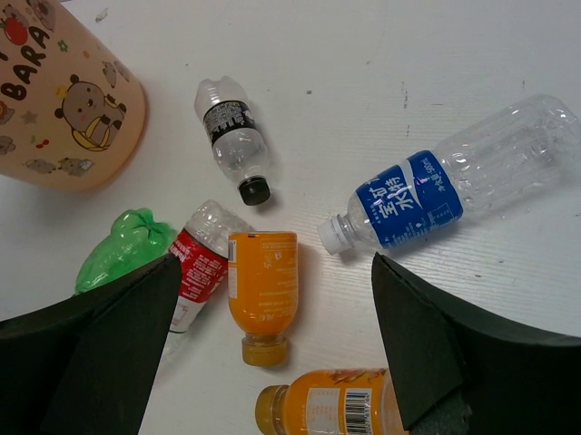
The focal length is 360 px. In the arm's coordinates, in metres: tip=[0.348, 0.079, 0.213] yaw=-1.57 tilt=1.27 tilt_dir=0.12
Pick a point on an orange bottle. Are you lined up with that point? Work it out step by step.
Orange bottle: at (263, 271)
Spot straight below the gripper: (362, 312)
Error right in the image: about -0.070 m
Error up in the image: about 0.030 m
Image right, in the arm's axes = (cos(yaw), sin(yaw)) = (cos(-1.57), sin(-1.57)) = (0.001, -1.000)
Image up, in the arm's axes = (-sin(yaw), cos(yaw)) = (1.000, 0.001)
Move = error right * image right + error up * image up = -0.070 * (0.001, -1.000) + 0.030 * (1.000, 0.001) = (0.030, 0.070) m
New position = tip + move = (0.348, 0.079) + (0.030, 0.070) = (0.378, 0.149) m
Length of the move = sqrt(0.030^2 + 0.070^2) = 0.076 m
Lined up (within 0.02 m)? 0.076 >= 0.02, so no
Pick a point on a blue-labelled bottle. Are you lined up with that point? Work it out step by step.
Blue-labelled bottle: at (519, 149)
Spot straight below the gripper: (362, 312)
Error right in the image: about 0.139 m
Error up in the image: about 0.114 m
Image right, in the arm's axes = (cos(yaw), sin(yaw)) = (cos(-1.57), sin(-1.57)) = (0.001, -1.000)
Image up, in the arm's axes = (-sin(yaw), cos(yaw)) = (1.000, 0.001)
Move = error right * image right + error up * image up = 0.139 * (0.001, -1.000) + 0.114 * (1.000, 0.001) = (0.114, -0.139) m
New position = tip + move = (0.348, 0.079) + (0.114, -0.139) = (0.462, -0.060) m
Length of the move = sqrt(0.114^2 + (-0.139)^2) = 0.180 m
Lined up (within 0.02 m)? 0.180 >= 0.02, so no
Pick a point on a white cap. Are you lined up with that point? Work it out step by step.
White cap: at (331, 236)
Spot straight below the gripper: (362, 312)
Error right in the image: about -0.014 m
Error up in the image: about 0.060 m
Image right, in the arm's axes = (cos(yaw), sin(yaw)) = (cos(-1.57), sin(-1.57)) = (0.001, -1.000)
Image up, in the arm's axes = (-sin(yaw), cos(yaw)) = (1.000, 0.001)
Move = error right * image right + error up * image up = -0.014 * (0.001, -1.000) + 0.060 * (1.000, 0.001) = (0.060, 0.014) m
New position = tip + move = (0.348, 0.079) + (0.060, 0.014) = (0.408, 0.093) m
Length of the move = sqrt(0.060^2 + 0.014^2) = 0.062 m
Lined up (within 0.02 m)? 0.062 >= 0.02, so no
